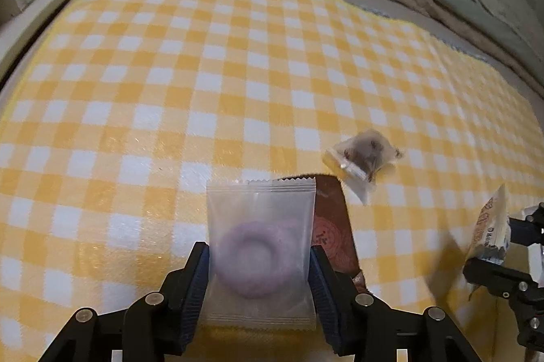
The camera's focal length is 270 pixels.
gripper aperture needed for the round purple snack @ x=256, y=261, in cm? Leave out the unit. 3.7
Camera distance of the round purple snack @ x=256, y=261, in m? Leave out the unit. 0.115
